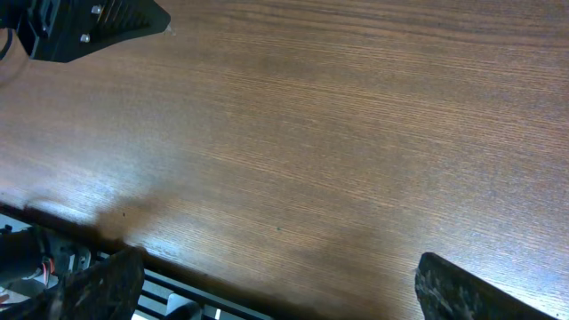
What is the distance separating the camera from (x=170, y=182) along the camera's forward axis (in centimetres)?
37.9

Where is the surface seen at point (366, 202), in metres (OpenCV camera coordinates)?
(0.091, 0.046, 0.309)

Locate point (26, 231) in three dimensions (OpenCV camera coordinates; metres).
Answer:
(-0.348, 0.098, 0.388)

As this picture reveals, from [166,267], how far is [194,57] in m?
0.28

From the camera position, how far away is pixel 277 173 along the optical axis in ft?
1.11

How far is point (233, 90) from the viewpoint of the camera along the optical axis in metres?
0.36

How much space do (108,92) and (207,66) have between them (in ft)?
0.53

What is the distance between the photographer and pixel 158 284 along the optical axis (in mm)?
357

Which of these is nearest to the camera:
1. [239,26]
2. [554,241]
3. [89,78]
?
[554,241]

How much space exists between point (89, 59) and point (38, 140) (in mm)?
154

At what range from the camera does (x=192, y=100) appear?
1.232 feet

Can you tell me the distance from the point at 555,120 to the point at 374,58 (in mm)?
177

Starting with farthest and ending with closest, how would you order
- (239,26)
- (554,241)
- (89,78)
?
1. (89,78)
2. (239,26)
3. (554,241)

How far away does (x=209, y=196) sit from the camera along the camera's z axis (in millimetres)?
362

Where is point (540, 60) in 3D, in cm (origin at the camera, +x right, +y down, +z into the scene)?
(24.5, -9.4, 27.2)

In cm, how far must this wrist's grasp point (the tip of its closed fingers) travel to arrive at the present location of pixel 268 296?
27.1

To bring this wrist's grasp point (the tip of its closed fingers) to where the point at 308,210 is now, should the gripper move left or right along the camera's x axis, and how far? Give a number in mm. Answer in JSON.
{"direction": "right", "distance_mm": 31}

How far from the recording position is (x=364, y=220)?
0.31m

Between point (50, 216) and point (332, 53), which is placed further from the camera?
point (50, 216)

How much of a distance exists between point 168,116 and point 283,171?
0.17 m

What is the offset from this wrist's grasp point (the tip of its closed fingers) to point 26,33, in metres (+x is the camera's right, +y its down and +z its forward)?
(-0.149, -0.108, 0.072)

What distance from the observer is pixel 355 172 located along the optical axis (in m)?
0.31

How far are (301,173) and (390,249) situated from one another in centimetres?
12.3

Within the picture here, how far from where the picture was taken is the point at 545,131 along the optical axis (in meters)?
0.27

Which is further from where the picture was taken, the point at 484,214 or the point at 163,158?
the point at 163,158

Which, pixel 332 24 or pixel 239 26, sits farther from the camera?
pixel 239 26

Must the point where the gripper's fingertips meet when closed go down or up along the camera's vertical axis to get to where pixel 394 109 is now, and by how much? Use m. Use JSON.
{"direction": "up", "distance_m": 0.088}
